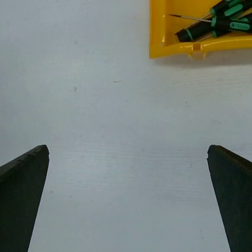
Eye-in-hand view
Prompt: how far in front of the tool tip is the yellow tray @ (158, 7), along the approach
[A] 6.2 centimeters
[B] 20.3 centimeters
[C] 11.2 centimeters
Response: [B] 20.3 centimeters

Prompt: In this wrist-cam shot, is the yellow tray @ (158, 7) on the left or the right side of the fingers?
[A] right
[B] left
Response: [A] right

